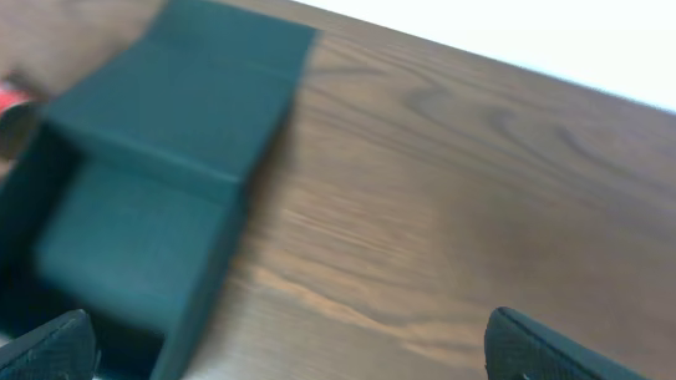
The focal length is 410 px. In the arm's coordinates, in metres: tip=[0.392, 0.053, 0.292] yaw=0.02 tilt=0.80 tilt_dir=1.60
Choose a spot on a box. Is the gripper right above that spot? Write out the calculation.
Box: pixel (106, 232)
Where the gripper would land: (286, 347)
Error right in the image: about -0.184 m
Error up in the image: about 0.106 m
Image right, in the arm's axes = (cos(yaw), sin(yaw)) = (cos(0.02), sin(0.02)) = (1.000, 0.020)
Image up, in the arm's axes = (-sin(yaw), cos(yaw)) = (-0.020, 1.000)
Move = error right * image right + error up * image up = -0.184 * (1.000, 0.020) + 0.106 * (-0.020, 1.000) = (-0.186, 0.102) m
New position = tip + move = (0.392, 0.053) + (-0.186, 0.102) = (0.206, 0.155) m
Length of the move = sqrt((-0.186)^2 + 0.102^2) = 0.212 m
Lined up (within 0.02 m)? 0.212 >= 0.02, so no
